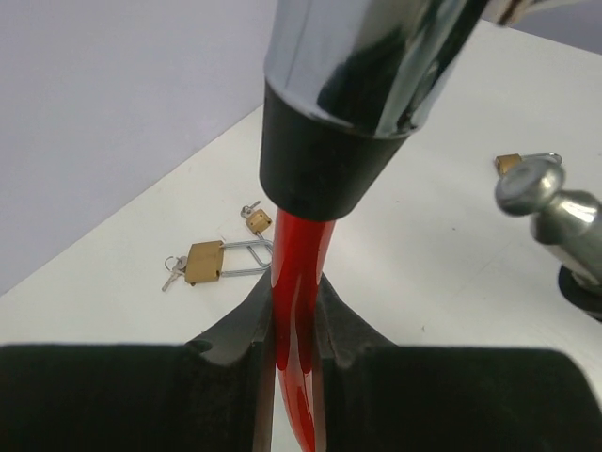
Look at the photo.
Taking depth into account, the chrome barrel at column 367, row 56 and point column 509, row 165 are 47.7 centimeters apart.
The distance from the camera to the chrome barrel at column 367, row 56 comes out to 5.1 centimeters.
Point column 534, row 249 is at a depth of 40.4 centimeters.
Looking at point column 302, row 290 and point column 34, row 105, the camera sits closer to point column 302, row 290.
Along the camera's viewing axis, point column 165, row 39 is 49.4 centimeters out.
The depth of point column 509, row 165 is 45.4 centimeters.
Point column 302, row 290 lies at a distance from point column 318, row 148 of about 4.6 centimeters.
